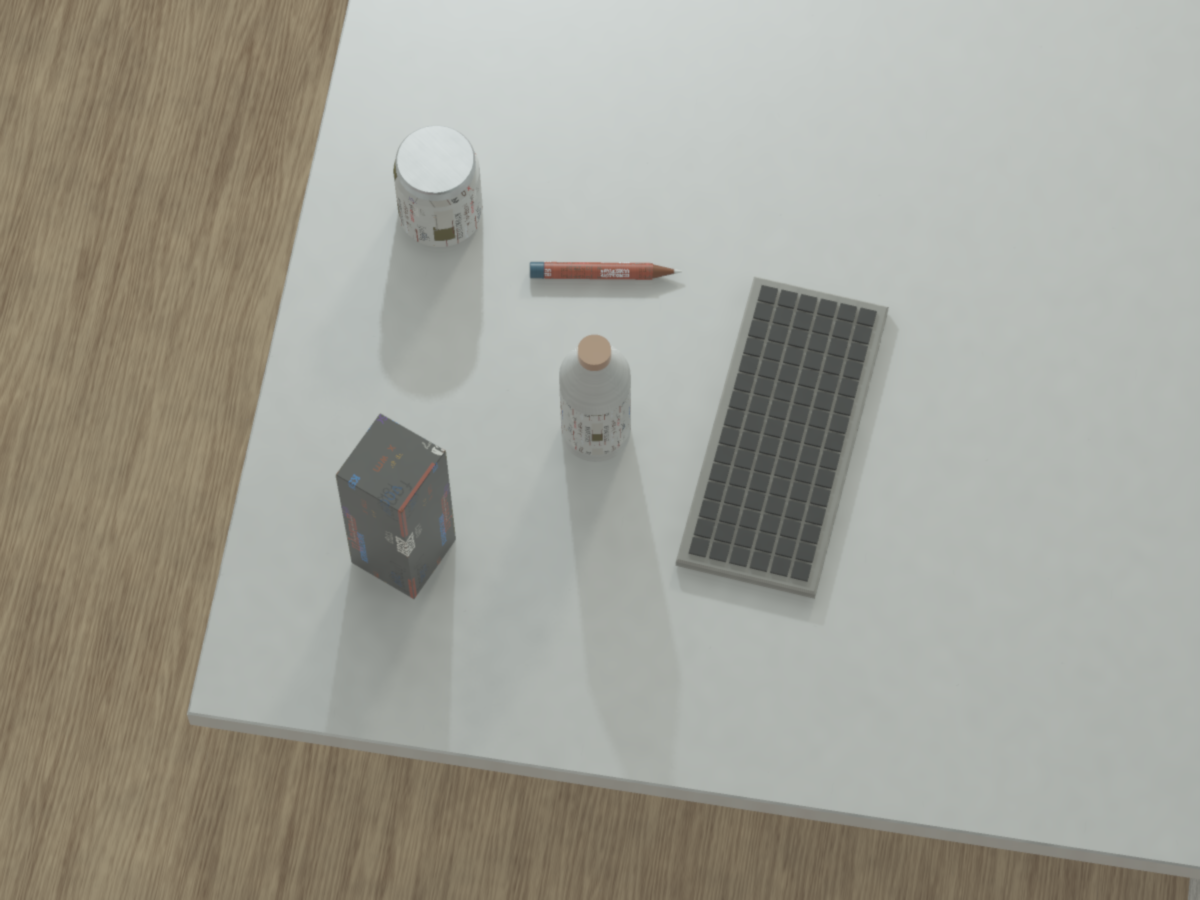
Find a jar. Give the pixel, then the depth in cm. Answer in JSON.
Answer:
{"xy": [438, 186], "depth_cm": 325.8}

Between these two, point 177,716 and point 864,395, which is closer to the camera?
point 864,395

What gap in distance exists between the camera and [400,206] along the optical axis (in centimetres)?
331.1

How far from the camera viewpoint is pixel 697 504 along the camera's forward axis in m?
3.219

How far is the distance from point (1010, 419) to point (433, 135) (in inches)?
23.51

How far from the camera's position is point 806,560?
125.67 inches

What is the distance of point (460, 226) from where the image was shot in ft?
10.881

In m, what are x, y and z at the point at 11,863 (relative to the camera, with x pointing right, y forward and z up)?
(-0.664, 3.980, -0.467)

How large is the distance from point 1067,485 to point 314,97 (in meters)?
1.474

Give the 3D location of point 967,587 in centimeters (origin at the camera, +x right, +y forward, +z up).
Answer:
(33.3, 319.8, -12.5)

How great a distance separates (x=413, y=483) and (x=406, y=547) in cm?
8.0

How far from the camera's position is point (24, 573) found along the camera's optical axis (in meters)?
4.128

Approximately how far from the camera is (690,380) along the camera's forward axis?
3.287m

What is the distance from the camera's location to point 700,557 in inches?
125.87

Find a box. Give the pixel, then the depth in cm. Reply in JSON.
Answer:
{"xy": [396, 505], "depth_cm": 302.3}

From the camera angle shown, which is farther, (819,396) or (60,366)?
(60,366)

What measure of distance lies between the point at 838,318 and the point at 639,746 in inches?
18.04

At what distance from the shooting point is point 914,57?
343.2 cm
